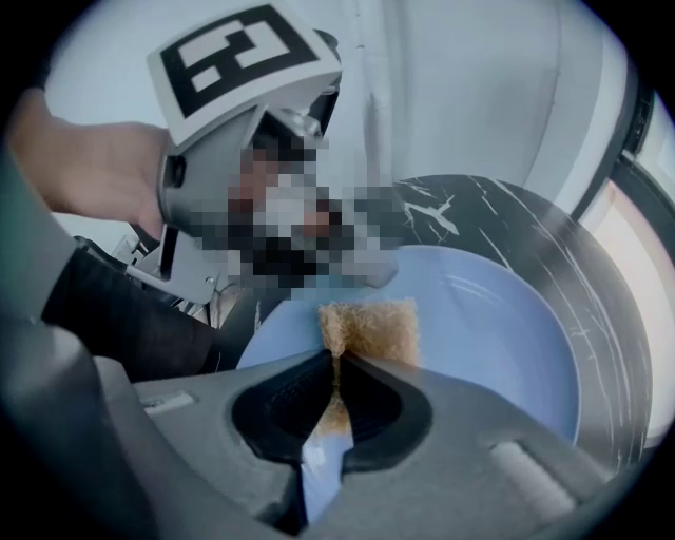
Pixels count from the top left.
The surface at (402, 196) and the surface at (351, 264): which one is nearer to the camera?
The surface at (351, 264).

I want to know how far the surface at (483, 275) is from the surface at (351, 264). Round it.
Around 11 centimetres.

Tell me the distance from the viewpoint to the surface at (373, 137). Round it.
Around 60 centimetres.

